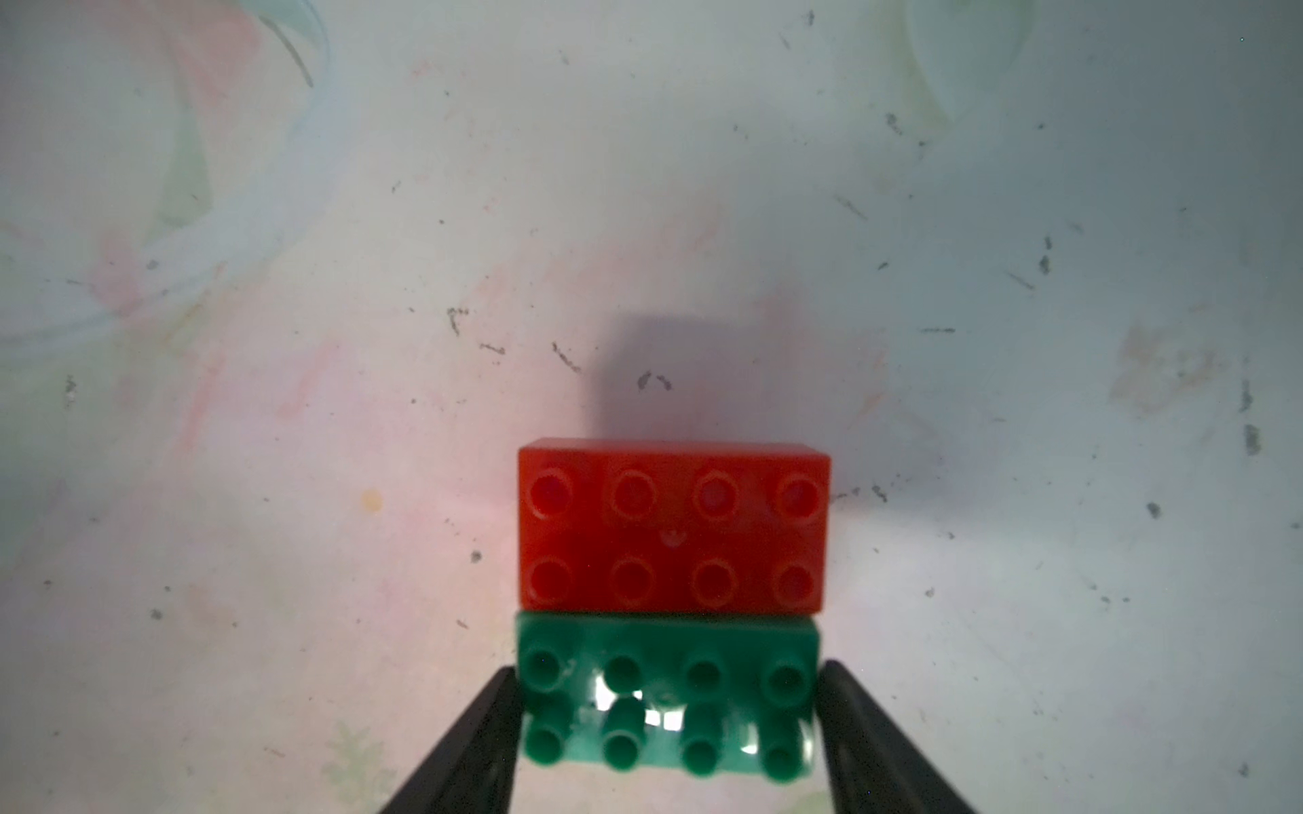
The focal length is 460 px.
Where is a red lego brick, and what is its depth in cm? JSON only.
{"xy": [653, 527], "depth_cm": 8.3}
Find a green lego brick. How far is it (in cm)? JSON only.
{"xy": [645, 690], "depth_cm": 8.5}
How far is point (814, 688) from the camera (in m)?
0.09
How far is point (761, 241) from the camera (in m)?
0.12
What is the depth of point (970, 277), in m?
0.12
